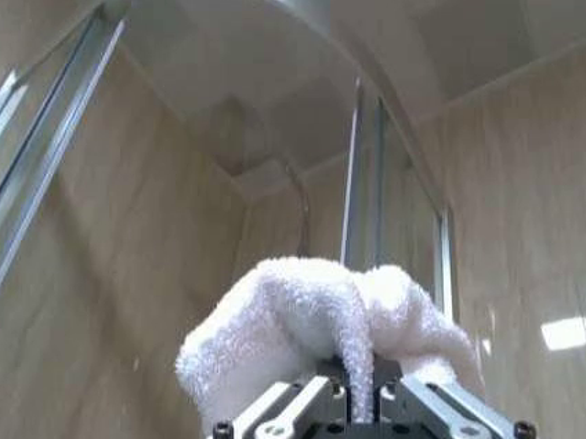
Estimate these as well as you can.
camera-to-towel at pixel (318, 315) distance	0.22 m.
point (73, 402) camera depth	1.27 m.
far object point (318, 13) vs point (178, 438)	Point (178, 438).
true distance point (444, 86) to the towel at pixel (318, 315)	1.40 m.
